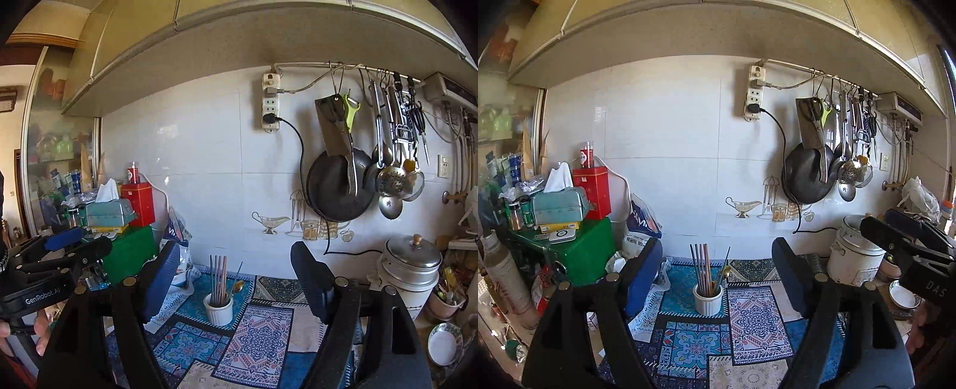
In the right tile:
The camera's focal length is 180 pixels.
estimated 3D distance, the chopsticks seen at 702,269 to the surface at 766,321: 10.9 inches
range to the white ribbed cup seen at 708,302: 18.6 inches
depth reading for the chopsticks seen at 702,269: 21.8 inches
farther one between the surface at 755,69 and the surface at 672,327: the surface at 755,69
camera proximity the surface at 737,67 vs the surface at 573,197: the surface at 573,197
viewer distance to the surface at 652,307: 19.9 inches
